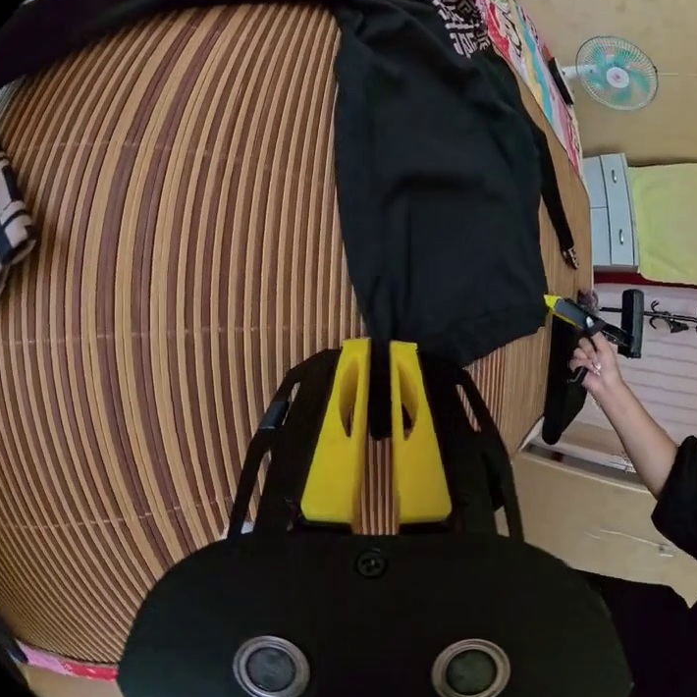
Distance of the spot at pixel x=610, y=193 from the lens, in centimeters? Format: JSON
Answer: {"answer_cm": 117.7}
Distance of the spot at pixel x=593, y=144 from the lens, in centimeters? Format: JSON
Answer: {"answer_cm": 111.1}
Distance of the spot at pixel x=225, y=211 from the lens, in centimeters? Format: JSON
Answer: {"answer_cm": 12.2}
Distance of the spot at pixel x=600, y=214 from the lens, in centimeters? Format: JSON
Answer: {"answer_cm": 127.1}
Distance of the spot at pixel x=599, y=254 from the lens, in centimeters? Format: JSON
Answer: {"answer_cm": 133.1}
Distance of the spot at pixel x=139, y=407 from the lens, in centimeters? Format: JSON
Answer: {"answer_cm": 11.0}
